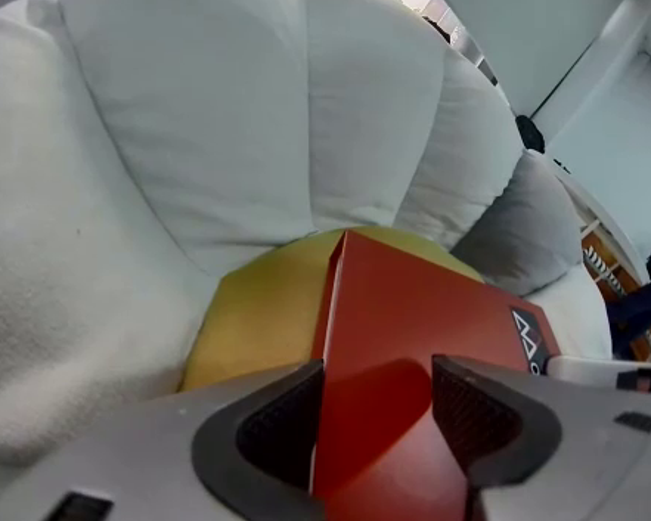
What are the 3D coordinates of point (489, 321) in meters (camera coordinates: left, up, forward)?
(-0.102, -0.041, 0.115)

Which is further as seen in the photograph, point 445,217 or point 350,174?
point 445,217

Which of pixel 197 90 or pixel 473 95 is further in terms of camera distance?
pixel 473 95

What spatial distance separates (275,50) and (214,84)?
0.072 m

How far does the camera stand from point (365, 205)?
27.2 cm

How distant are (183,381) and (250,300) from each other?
0.070m

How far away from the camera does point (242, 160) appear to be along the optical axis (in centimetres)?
17.8

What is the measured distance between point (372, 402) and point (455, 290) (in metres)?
0.081

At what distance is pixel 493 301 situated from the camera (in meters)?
0.123

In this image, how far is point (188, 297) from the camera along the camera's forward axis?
0.472 feet

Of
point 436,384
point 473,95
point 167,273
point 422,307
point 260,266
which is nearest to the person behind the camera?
point 436,384

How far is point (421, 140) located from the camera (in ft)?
0.880

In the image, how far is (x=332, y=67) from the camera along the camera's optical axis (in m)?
0.196

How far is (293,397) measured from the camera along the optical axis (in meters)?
0.070

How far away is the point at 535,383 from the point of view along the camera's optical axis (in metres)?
0.045

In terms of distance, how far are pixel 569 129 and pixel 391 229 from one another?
2336 mm

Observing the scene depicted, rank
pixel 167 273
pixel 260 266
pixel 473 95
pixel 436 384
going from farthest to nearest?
pixel 473 95
pixel 260 266
pixel 167 273
pixel 436 384

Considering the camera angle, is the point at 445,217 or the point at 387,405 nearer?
the point at 387,405

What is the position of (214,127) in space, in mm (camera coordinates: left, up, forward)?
(90, 101, 155)

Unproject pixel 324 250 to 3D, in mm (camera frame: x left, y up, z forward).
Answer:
(2, 10, 223)

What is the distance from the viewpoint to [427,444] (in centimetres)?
7.6

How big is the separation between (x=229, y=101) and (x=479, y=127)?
1.122 ft

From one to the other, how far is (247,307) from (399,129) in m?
0.268
